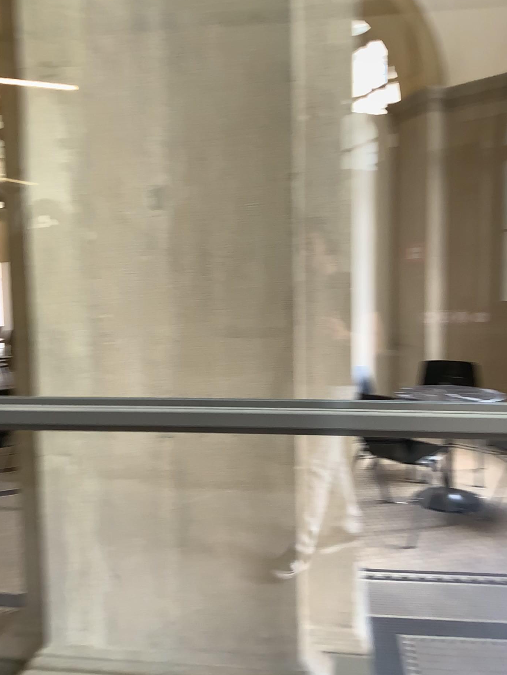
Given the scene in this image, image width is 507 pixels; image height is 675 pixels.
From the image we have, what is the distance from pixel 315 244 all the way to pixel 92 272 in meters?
0.71

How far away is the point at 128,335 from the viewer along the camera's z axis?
1814 mm

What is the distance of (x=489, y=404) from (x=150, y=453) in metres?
1.02

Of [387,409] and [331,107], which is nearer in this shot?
[387,409]

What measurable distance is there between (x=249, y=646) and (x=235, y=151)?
1532 mm

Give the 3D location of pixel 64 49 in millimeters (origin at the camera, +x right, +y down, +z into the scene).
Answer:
(-567, -866, 1756)

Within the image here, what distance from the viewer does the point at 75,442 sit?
1879 millimetres

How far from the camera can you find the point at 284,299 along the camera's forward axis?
1.75 metres

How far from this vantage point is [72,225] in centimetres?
181

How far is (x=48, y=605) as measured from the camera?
1.98 meters

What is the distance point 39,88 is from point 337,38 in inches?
36.7

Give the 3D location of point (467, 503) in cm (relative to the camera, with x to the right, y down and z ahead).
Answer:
(136, 106, 372)

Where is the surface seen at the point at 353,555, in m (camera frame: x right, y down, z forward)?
(0.34, 0.74, 1.98)

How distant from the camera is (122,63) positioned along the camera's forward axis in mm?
1736

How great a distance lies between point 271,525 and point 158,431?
0.46 meters

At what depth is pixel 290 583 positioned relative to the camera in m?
1.82

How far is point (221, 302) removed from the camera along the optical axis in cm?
177

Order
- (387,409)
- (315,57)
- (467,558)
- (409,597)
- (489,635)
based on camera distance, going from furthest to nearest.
1. (467,558)
2. (409,597)
3. (489,635)
4. (315,57)
5. (387,409)

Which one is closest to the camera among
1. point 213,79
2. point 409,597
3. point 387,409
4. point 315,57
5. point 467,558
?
point 387,409

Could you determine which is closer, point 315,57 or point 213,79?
point 213,79

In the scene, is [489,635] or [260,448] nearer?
[260,448]

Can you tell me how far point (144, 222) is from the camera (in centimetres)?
178

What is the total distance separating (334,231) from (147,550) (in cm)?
119
